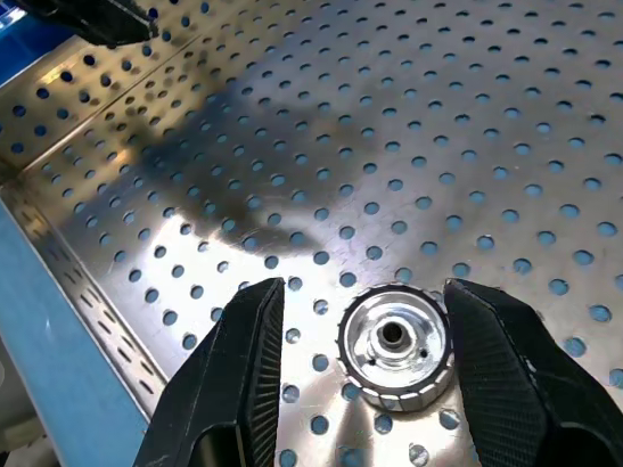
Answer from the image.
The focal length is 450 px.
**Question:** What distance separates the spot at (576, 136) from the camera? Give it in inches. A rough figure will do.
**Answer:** I'd say 7 in.

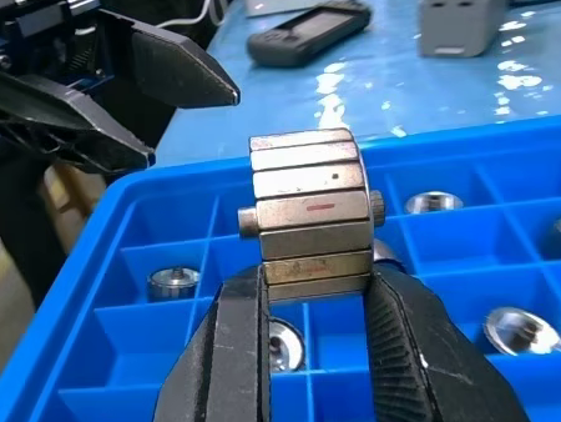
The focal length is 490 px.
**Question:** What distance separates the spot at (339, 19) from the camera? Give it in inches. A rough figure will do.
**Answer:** I'd say 28 in.

